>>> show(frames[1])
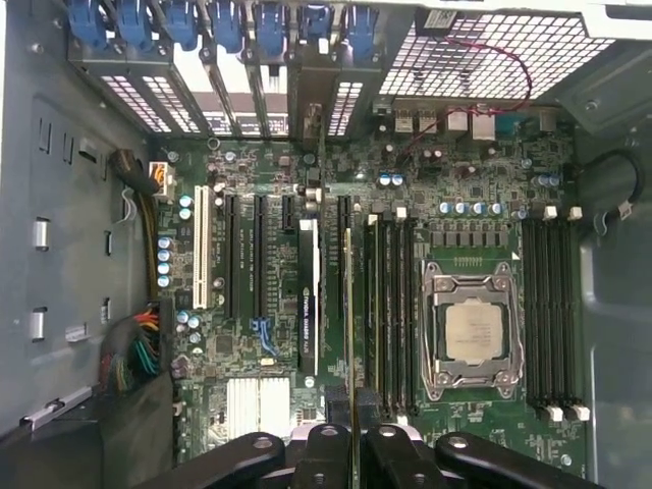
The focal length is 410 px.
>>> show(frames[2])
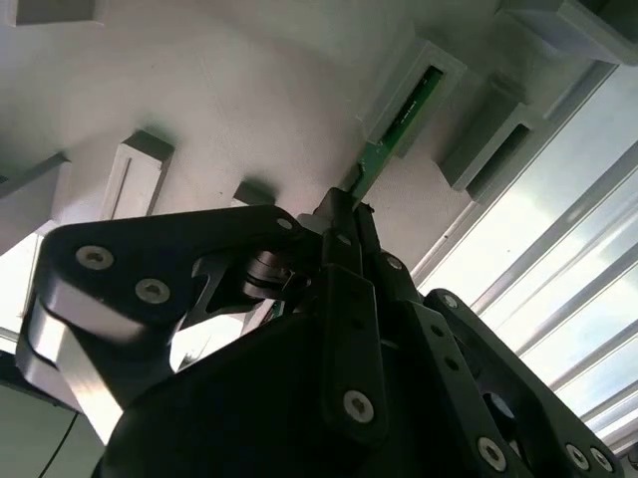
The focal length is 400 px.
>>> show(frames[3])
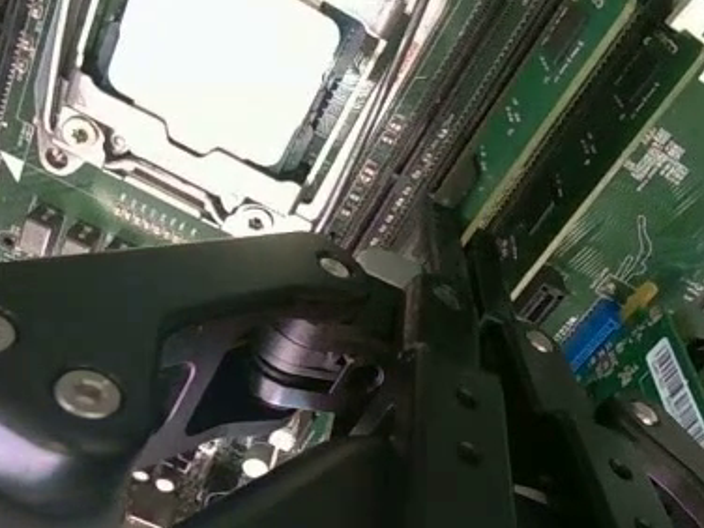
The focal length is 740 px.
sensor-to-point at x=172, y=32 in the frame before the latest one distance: 139 millimeters.
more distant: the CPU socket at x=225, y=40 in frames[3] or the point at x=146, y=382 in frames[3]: The CPU socket at x=225, y=40 in frames[3].
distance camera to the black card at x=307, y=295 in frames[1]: 228 millimeters.
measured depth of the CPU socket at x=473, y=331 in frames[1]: 297 millimeters.
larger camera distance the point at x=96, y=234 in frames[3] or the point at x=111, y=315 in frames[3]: The point at x=96, y=234 in frames[3].
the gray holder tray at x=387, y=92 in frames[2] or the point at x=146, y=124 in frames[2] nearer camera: The gray holder tray at x=387, y=92 in frames[2].
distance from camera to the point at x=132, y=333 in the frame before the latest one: 69 millimeters.
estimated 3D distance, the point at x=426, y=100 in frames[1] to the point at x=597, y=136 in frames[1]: 130 millimeters.
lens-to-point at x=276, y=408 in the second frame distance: 67 millimeters.
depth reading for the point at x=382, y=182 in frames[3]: 182 millimeters.
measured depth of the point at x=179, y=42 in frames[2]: 140 millimeters.
